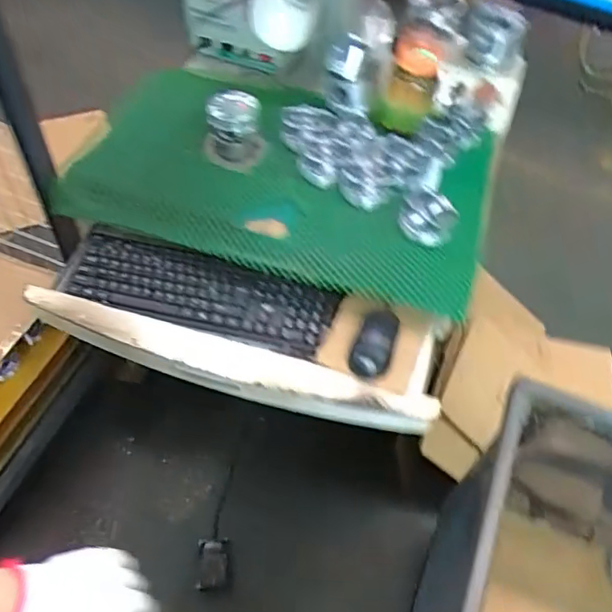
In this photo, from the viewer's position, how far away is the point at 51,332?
1.203 meters

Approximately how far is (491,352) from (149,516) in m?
0.977

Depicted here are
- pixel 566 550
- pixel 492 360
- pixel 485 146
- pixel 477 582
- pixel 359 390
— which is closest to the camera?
pixel 477 582

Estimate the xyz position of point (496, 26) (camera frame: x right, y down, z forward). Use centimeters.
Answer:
(36.1, -53.0, 104.8)

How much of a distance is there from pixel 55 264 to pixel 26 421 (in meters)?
0.337

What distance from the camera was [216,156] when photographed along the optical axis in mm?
916

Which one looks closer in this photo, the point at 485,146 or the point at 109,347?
the point at 109,347

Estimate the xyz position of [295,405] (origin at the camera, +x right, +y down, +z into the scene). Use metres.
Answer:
(-0.014, 0.140, 0.783)

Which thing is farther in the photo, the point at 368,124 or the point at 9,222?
the point at 9,222

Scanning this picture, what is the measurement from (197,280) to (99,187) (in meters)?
0.232

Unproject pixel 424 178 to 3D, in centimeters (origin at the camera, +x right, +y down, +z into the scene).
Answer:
(21.0, -22.6, 98.4)

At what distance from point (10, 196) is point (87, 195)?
0.231 m

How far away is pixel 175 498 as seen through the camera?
130.4 centimetres

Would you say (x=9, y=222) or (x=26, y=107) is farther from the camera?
(x=9, y=222)

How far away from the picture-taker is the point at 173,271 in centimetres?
86.9

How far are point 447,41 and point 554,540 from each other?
1.028 meters

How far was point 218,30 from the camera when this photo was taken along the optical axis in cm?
101.3

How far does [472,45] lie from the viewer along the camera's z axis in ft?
3.587

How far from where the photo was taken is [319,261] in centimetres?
84.4

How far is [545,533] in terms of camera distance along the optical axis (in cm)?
105.0

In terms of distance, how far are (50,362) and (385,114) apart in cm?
86.8

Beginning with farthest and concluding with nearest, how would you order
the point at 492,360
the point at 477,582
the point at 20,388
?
the point at 492,360
the point at 20,388
the point at 477,582

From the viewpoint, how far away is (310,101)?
1.022 m
